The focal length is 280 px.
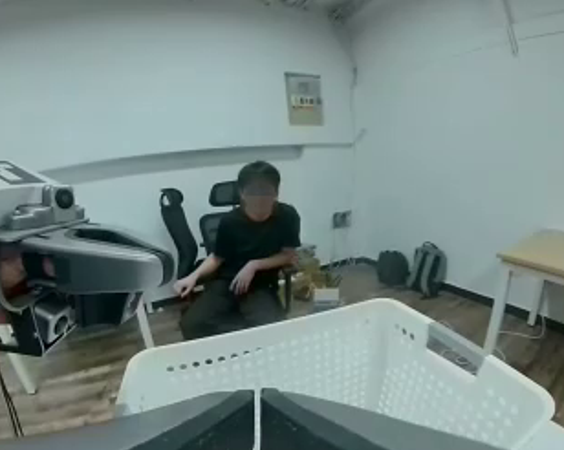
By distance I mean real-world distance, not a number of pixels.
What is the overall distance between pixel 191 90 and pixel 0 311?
268.4 cm

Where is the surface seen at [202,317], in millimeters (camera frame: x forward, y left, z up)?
(1331, 407, -473)

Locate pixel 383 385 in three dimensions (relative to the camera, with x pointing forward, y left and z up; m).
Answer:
(0.373, -0.160, -0.241)

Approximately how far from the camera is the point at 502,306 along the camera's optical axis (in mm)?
1222

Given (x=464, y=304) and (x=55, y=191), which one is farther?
(x=464, y=304)

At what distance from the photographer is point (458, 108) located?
217.2 cm

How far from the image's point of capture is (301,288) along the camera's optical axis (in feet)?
8.047

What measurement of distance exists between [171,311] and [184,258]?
0.626 meters

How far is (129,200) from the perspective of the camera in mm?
2298

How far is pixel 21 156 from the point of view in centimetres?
178.1

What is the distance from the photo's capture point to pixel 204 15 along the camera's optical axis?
234.9cm

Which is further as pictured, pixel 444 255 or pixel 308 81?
pixel 308 81

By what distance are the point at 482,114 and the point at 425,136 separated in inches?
22.87

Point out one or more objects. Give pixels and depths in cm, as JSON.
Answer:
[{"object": "basket", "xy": [400, 348], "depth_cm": 34.6}]

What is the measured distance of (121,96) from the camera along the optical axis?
2129 mm

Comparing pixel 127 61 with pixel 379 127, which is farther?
pixel 379 127

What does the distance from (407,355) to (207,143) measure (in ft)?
8.363

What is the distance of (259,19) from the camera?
8.521 ft
